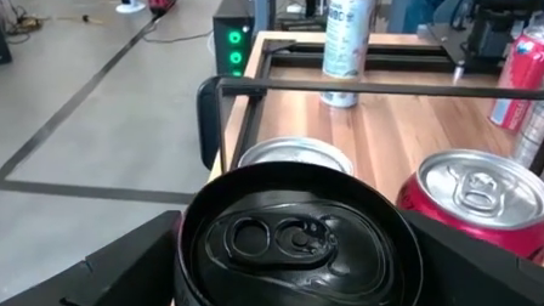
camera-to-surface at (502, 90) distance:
22.9 centimetres
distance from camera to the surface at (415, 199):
17.4 centimetres
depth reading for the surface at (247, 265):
8.4 centimetres
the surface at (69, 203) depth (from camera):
166.2 centimetres
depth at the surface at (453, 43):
71.9 centimetres
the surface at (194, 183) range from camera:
177.5 centimetres
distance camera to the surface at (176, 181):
178.3 centimetres
